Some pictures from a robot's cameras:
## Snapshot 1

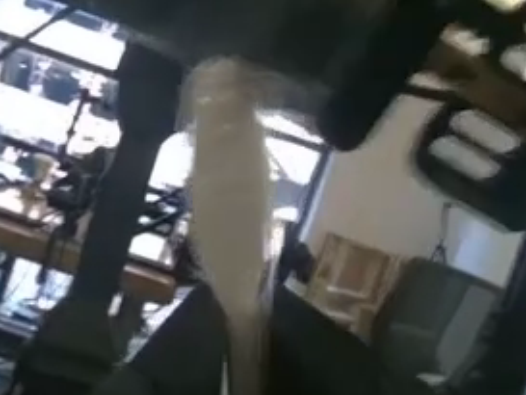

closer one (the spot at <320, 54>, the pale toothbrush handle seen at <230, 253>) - The pale toothbrush handle seen at <230, 253>.
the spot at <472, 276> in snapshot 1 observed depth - 2750 mm.
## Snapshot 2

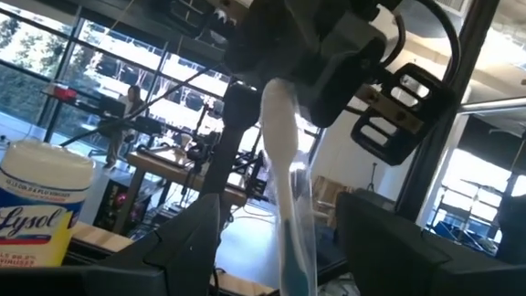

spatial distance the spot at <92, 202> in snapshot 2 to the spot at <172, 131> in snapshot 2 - 1494 mm.
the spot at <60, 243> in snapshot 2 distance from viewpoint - 393 mm.
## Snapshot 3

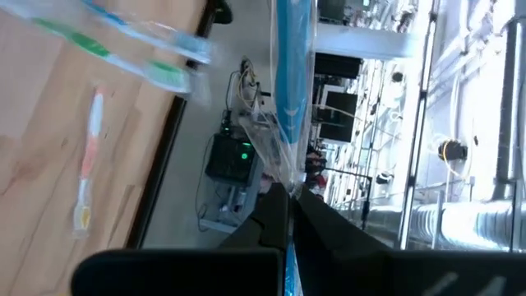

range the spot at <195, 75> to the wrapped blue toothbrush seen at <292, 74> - 100 mm.
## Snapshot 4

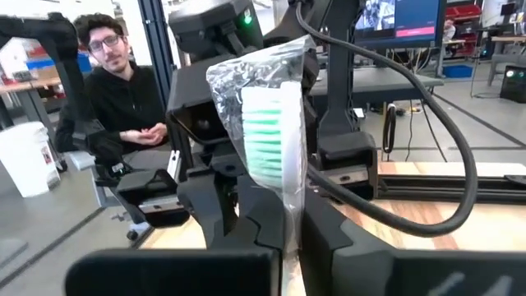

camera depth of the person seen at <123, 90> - 1255 mm.
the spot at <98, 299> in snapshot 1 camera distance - 522 mm.
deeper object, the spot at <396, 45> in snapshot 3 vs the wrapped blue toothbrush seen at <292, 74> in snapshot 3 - The spot at <396, 45> in snapshot 3.
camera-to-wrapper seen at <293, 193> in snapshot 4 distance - 85 mm.
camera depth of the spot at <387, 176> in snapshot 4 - 593 mm.
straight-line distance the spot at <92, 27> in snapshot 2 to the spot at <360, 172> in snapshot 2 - 4602 mm.
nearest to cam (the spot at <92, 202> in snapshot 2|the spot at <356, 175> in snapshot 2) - The spot at <92, 202> in snapshot 2.
